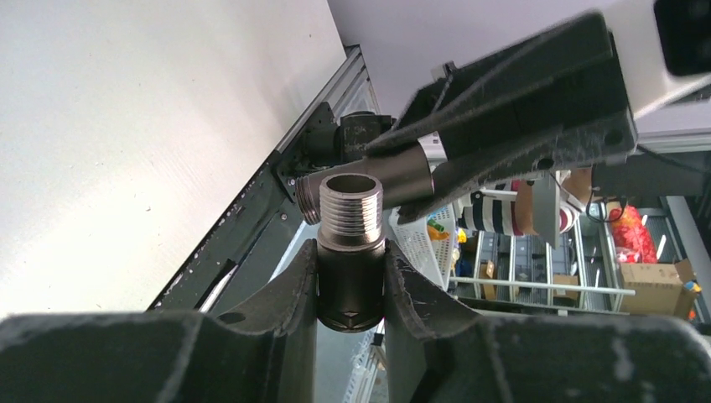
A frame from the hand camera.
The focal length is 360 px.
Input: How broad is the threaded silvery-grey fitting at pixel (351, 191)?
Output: I'd say 19 mm.
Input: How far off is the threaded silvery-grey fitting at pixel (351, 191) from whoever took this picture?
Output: About 116 mm from the camera.
